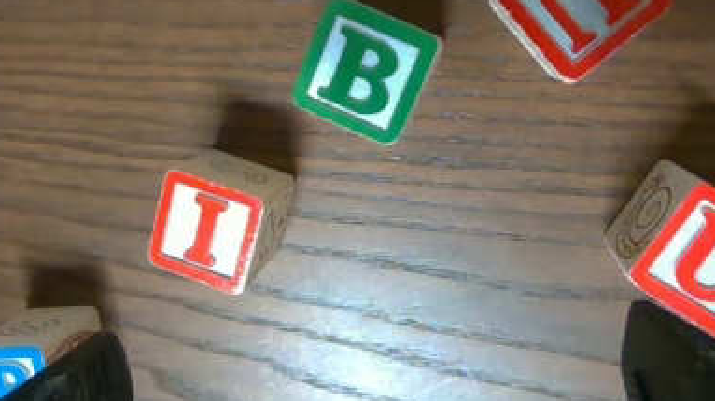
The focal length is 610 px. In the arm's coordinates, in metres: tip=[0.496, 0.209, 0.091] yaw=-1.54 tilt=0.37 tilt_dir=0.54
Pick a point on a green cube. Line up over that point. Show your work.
Green cube: pixel (372, 55)
Spot straight below the gripper: (415, 226)
Error right in the image ≈ -0.008 m
Error up in the image ≈ 0.051 m
Image right, in the arm's axes = (cos(yaw), sin(yaw)) = (cos(-1.54), sin(-1.54)) = (0.031, -1.000)
Image up, in the arm's axes = (-sin(yaw), cos(yaw)) = (1.000, 0.031)
Move = error right × image right + error up × image up = -0.008 × (0.031, -1.000) + 0.051 × (1.000, 0.031) = (0.051, 0.010) m
Goal = tip + move = (0.496, 0.209) + (0.051, 0.010) = (0.547, 0.219) m
Distance to move = √(0.051² + 0.010²) = 0.052 m
Lined up already (within 0.02 m)? 0.052 ≥ 0.02, so no
